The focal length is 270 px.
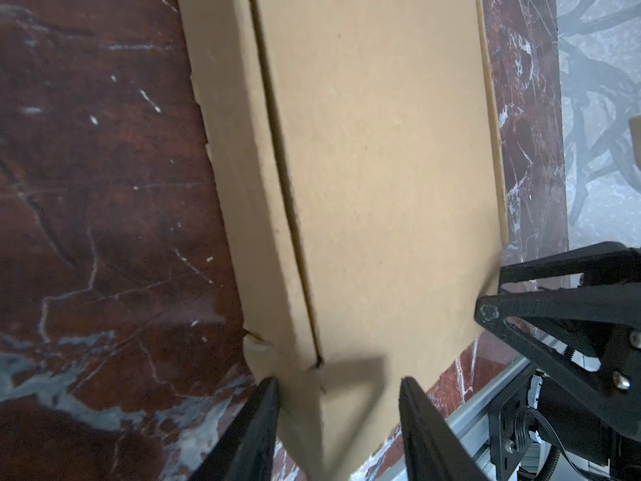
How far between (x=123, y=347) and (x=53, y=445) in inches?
1.10

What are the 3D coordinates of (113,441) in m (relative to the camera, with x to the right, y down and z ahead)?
(-0.067, 0.061, 0.093)

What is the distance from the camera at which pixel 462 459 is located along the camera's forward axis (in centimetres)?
5.9

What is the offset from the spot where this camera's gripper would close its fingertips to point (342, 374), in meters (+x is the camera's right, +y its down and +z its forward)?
(0.000, -0.010, -0.010)

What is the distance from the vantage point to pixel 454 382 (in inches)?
8.47

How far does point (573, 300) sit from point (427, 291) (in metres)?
0.073

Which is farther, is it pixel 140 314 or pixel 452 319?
pixel 452 319

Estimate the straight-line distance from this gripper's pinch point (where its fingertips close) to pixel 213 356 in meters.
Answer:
0.052

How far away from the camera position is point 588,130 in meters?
0.470

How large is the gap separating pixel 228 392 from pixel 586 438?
33.7cm

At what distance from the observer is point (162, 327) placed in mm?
102

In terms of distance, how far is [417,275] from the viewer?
0.360 ft

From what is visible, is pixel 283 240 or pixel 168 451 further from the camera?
pixel 168 451

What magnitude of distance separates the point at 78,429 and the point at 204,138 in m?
0.099

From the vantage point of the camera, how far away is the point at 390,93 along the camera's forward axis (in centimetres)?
10.0

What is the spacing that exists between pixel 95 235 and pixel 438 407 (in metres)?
0.230

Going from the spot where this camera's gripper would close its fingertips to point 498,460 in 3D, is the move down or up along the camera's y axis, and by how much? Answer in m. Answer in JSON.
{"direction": "down", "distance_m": 0.142}

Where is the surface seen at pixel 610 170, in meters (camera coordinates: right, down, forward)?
(0.526, -0.119, 0.449)

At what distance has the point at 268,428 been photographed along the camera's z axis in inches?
3.31

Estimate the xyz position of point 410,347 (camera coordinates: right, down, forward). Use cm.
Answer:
(3.7, 4.1, 10.8)

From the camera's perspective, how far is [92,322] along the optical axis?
91mm

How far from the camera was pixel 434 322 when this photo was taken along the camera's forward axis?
0.120m

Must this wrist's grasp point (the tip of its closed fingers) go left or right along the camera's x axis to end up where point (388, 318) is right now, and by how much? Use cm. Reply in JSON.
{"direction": "right", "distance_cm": 1.8}

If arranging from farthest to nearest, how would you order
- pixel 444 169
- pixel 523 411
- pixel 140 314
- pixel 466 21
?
pixel 523 411, pixel 466 21, pixel 444 169, pixel 140 314

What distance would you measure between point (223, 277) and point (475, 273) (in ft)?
0.425

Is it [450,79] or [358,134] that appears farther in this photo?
[450,79]

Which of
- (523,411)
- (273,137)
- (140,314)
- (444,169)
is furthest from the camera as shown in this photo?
(523,411)
